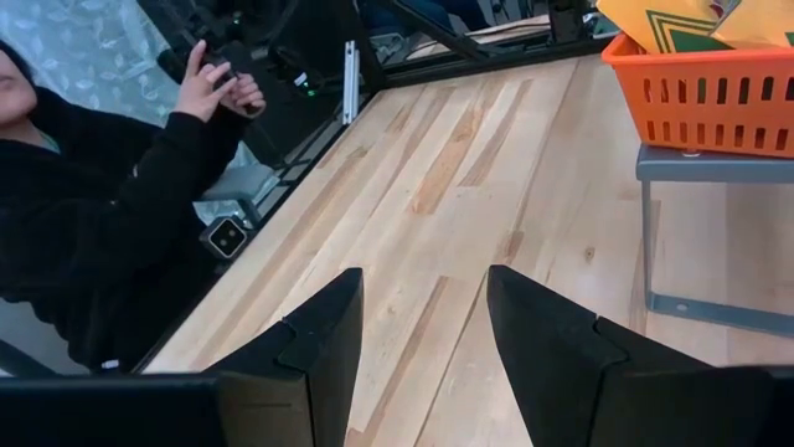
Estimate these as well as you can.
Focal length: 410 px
Prompt: Which side of the fingers is the orange tray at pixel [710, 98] on, and how far over? Tell me briefly.
Response: Estimate: 12.5 cm right.

Prompt: In camera terms, does the TCP go up or down to point at the orange tray? Tell me briefly.
Response: The answer is up.

Prompt: From the tips of the fingers, how far forward along the approach axis is the orange tray? Tell me briefly.
Response: 8.4 cm more.

